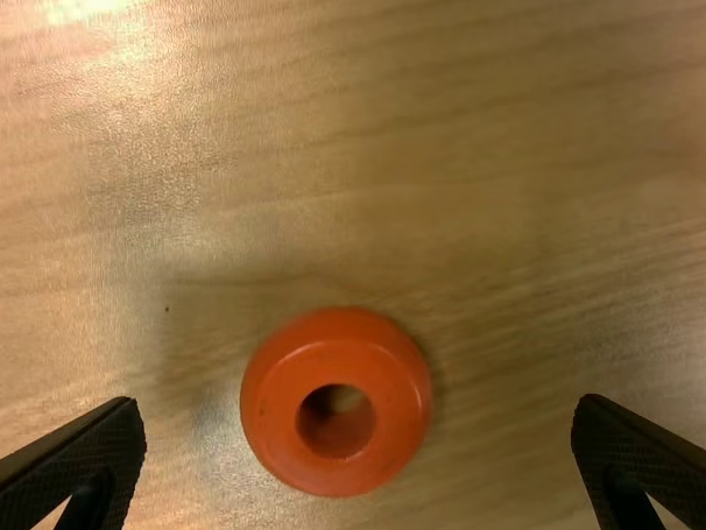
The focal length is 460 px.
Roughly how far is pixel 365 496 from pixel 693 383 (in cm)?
9.5

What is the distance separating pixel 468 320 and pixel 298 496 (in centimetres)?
6.5

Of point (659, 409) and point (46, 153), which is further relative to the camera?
point (659, 409)

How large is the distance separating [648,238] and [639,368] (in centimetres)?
3.5

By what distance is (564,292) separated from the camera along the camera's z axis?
116 millimetres

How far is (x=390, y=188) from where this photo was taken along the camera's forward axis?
4.24 inches

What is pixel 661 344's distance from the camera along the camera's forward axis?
0.120m

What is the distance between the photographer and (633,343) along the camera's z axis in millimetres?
120

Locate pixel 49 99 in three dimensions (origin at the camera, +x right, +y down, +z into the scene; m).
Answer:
(-0.066, -0.036, 0.099)

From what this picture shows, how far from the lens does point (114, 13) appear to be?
96mm

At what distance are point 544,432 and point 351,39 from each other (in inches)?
4.38

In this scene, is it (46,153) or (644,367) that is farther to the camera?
(644,367)

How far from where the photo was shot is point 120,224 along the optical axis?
0.105 metres

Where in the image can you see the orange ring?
[336, 365]

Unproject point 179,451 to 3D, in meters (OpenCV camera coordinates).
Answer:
(-0.044, 0.048, 0.116)

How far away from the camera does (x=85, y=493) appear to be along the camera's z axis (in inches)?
2.59

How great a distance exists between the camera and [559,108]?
0.107 meters

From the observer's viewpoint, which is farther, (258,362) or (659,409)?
(659,409)
